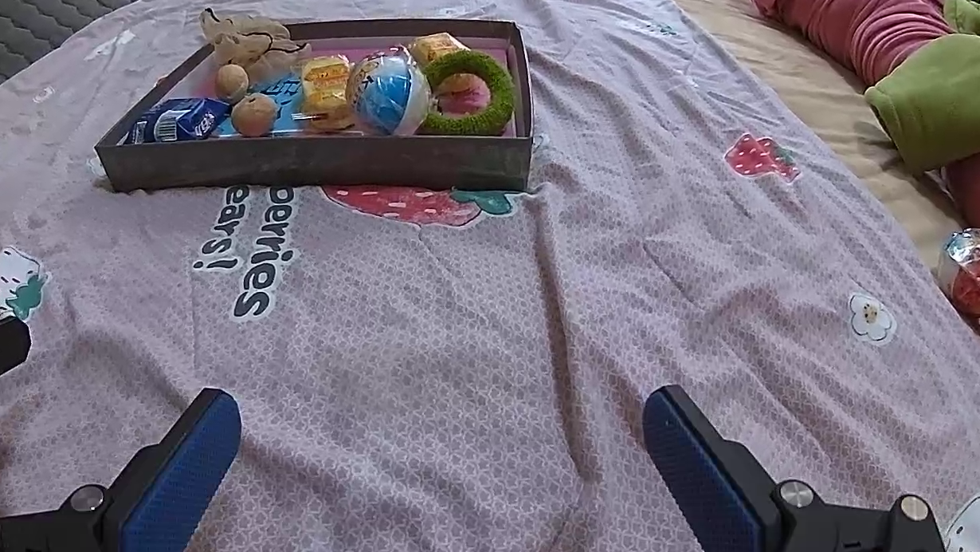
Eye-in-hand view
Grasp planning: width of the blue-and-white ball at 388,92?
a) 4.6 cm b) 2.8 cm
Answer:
a) 4.6 cm
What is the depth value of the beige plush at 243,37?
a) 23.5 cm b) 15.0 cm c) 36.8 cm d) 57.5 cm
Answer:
c) 36.8 cm
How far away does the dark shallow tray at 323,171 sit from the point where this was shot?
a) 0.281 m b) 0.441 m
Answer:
a) 0.281 m
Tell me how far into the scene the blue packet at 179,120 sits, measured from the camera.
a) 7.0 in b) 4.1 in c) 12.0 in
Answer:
c) 12.0 in
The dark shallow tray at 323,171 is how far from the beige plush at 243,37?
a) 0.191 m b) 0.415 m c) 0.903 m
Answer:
a) 0.191 m
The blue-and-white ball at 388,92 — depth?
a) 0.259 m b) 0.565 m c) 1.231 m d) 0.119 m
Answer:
a) 0.259 m
